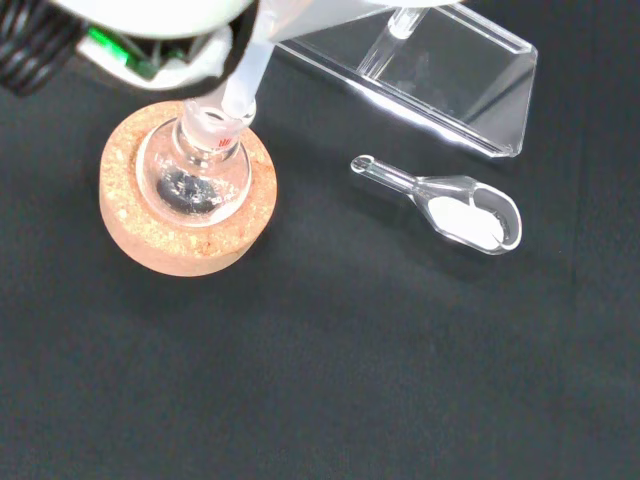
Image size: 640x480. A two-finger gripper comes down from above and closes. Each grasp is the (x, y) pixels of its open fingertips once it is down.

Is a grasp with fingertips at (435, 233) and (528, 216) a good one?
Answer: No

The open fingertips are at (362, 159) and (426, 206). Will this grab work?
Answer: No

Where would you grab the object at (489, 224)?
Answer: [[464, 171], [504, 280]]

